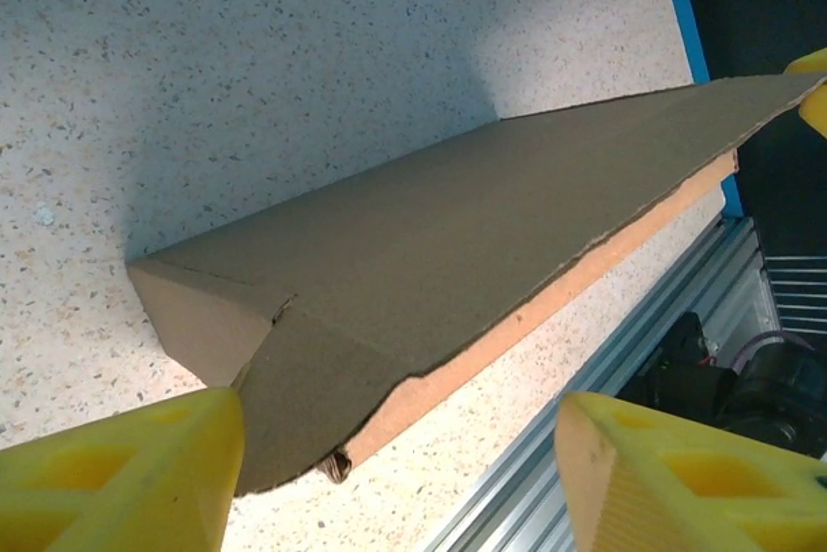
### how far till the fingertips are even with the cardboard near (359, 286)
4.2 centimeters.

